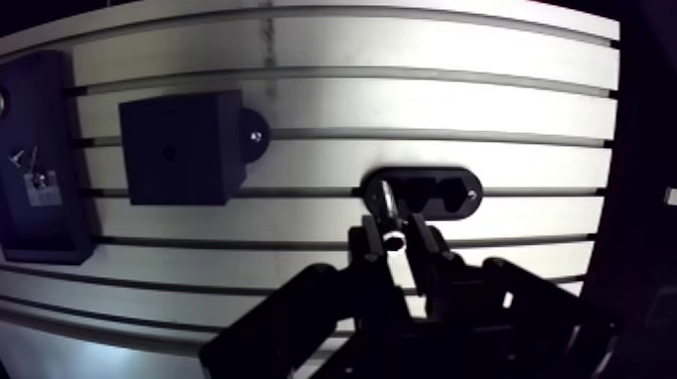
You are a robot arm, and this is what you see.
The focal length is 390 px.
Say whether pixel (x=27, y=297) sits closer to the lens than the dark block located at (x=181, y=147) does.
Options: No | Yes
No
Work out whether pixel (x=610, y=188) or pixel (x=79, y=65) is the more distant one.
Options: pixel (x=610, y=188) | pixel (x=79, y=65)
pixel (x=610, y=188)
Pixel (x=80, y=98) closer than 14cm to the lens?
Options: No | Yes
No
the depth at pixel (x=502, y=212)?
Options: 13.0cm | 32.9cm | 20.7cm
32.9cm
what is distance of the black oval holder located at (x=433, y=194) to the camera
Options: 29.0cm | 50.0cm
29.0cm
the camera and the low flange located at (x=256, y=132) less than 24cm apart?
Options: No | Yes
No
